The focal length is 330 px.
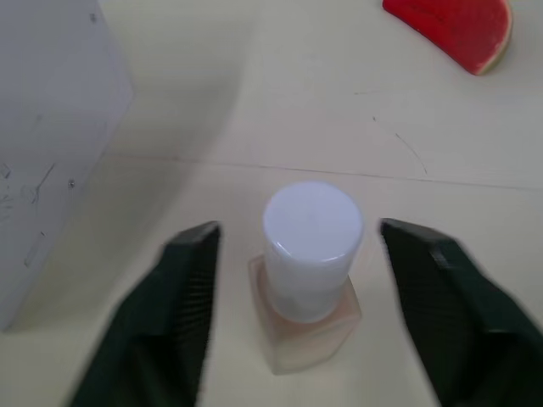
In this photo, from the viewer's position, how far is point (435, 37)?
0.985ft

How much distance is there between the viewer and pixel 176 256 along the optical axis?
76mm

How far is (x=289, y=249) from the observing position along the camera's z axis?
0.078m

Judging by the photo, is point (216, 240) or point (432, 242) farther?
point (216, 240)

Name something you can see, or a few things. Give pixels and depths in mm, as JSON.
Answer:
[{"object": "peach bottle", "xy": [308, 306], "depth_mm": 94}]

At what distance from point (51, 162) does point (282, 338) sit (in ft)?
0.537

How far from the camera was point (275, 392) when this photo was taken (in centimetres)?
13.3

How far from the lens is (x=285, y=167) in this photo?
0.733ft

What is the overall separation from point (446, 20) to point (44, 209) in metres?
0.345

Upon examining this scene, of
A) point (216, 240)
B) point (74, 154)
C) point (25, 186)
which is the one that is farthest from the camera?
point (74, 154)

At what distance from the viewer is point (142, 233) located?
196 mm

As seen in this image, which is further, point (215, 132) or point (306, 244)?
point (215, 132)

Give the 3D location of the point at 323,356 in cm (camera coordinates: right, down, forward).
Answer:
(2.0, 6.0, 12.9)

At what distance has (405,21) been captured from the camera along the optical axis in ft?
1.058

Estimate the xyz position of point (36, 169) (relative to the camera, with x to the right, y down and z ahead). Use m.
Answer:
(-0.124, -0.016, 0.175)

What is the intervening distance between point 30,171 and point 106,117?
0.078 metres

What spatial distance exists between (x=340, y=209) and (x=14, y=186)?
0.537ft

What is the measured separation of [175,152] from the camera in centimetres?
23.4
